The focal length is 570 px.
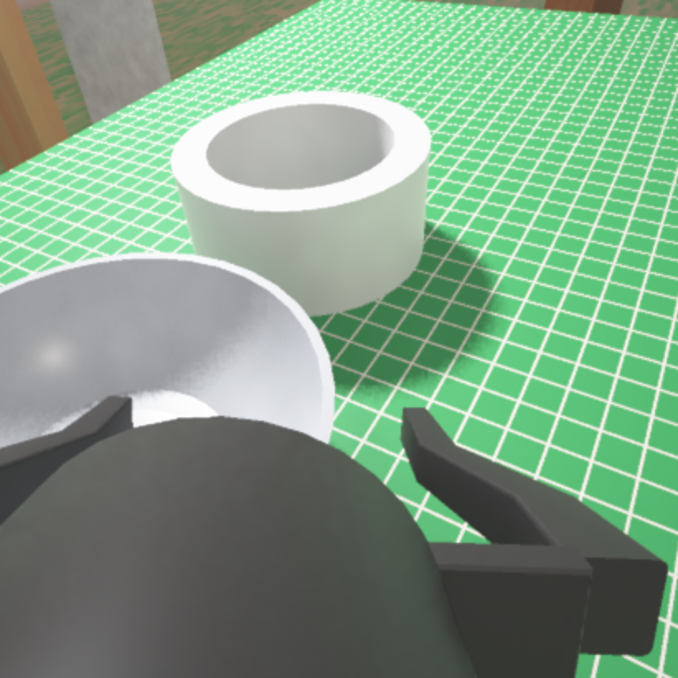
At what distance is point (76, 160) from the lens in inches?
13.09

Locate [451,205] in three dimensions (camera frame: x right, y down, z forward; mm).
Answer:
(54, -64, 276)

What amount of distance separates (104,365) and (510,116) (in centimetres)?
27.6

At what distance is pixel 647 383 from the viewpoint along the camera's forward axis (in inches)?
7.54

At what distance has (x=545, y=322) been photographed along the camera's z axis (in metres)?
0.21

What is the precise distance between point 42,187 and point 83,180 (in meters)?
0.02

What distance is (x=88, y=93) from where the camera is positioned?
200.4 cm

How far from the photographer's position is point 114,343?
0.19m

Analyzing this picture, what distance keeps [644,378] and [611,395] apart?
14mm

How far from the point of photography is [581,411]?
0.18 m

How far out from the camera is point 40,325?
18.6 centimetres

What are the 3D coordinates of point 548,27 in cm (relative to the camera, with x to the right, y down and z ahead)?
(16.5, -24.6, 45.5)

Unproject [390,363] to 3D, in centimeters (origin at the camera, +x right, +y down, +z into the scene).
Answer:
(1.8, 0.9, 20.3)

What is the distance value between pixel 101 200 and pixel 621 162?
0.891ft

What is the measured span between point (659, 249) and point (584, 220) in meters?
0.03

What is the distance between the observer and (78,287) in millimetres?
189

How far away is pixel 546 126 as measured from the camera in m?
0.33
